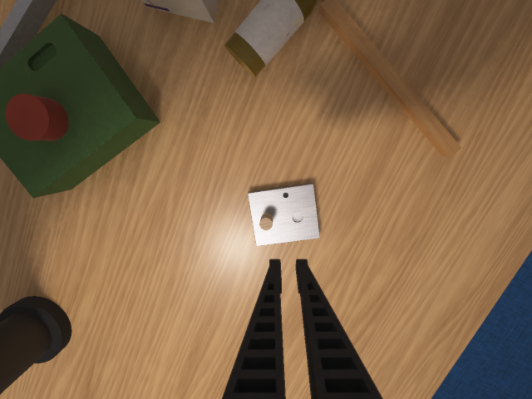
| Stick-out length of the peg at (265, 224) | 0.021 m |
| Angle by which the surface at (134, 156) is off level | 0 deg |
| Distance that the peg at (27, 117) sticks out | 0.023 m |
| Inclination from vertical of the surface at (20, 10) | 89 deg |
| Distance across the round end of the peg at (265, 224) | 0.014 m |
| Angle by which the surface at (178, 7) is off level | 90 deg |
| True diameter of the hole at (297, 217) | 0.013 m |
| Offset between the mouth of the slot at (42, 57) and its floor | 0.005 m |
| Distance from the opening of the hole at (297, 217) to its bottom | 0.003 m |
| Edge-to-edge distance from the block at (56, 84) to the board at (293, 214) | 0.128 m |
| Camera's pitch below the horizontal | 78 deg |
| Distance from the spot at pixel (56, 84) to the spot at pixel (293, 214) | 0.271 m |
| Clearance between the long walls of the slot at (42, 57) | 0.013 m |
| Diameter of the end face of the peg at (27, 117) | 0.040 m |
